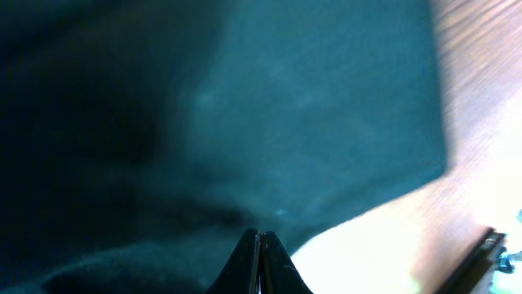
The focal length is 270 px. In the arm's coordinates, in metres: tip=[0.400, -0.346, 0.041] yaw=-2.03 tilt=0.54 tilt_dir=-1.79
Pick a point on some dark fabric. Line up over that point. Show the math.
Dark fabric: pixel (210, 118)
Going straight down, the gripper lands at: (221, 197)
Offset right in the picture ~ -0.003 m
Offset up in the picture ~ 0.038 m
Picture right, in the arm's axes = (cos(yaw), sin(yaw)) = (cos(-2.03), sin(-2.03)) = (-0.443, -0.896)
Picture up, in the arm's axes = (-sin(yaw), cos(yaw)) = (0.896, -0.443)
Move = offset right * picture right + offset up * picture up = -0.003 * (-0.443, -0.896) + 0.038 * (0.896, -0.443) = (0.035, -0.014) m
Target = tip + move = (0.400, -0.346) + (0.035, -0.014) = (0.435, -0.360) m
Distance to move = sqrt(0.035**2 + (-0.014)**2) = 0.038 m
Lined up already (within 0.02 m)? 0.038 >= 0.02, so no
